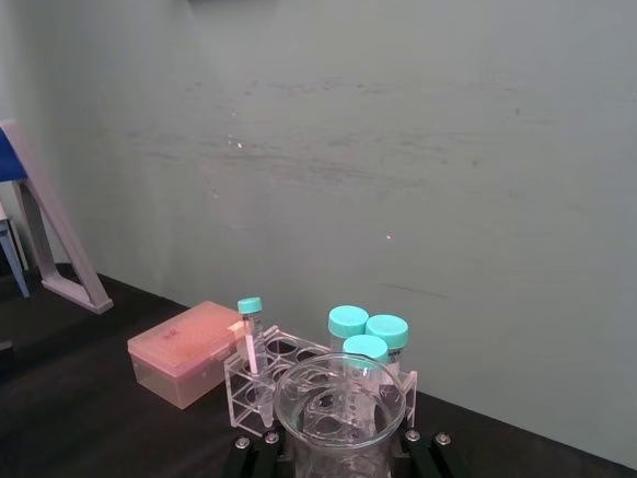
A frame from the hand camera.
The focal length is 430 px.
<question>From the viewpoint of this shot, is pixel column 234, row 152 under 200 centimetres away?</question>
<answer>yes</answer>
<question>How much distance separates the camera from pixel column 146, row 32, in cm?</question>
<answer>about 89.6 centimetres</answer>
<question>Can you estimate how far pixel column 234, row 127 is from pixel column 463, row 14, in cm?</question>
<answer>about 45.5 centimetres</answer>
